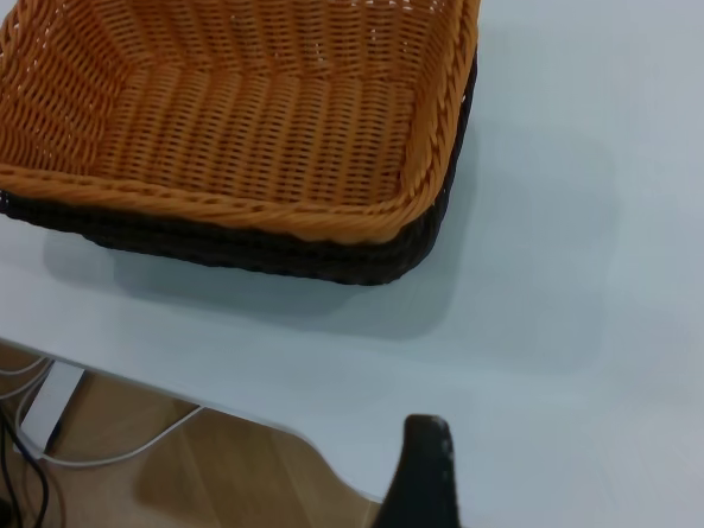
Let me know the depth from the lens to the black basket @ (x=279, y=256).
0.422 metres.
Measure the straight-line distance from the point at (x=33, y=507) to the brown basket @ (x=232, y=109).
1.108 metres.
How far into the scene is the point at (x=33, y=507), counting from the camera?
1.355 metres.
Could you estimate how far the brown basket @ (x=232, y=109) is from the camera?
0.548 metres.
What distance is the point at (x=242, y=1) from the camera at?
0.515 metres.
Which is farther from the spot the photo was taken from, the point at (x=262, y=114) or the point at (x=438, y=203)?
The point at (x=262, y=114).
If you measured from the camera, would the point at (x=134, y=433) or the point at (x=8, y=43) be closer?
The point at (x=8, y=43).
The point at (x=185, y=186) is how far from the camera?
0.525 metres.
